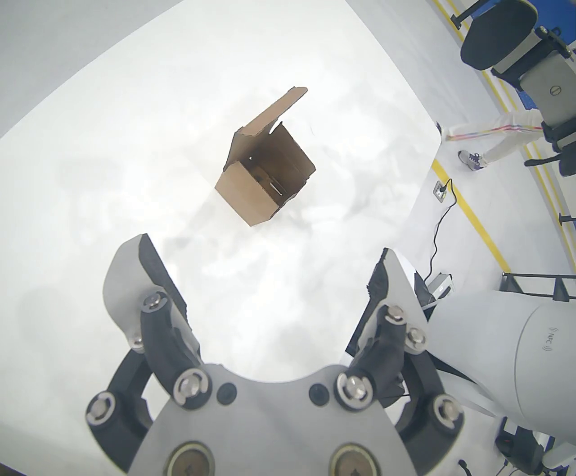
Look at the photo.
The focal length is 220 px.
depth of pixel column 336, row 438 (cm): 4.9
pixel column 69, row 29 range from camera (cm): 74.7
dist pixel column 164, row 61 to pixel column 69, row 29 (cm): 101.8
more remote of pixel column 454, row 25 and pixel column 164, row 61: pixel column 454, row 25
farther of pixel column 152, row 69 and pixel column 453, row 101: pixel column 453, row 101
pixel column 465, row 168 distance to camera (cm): 166.7
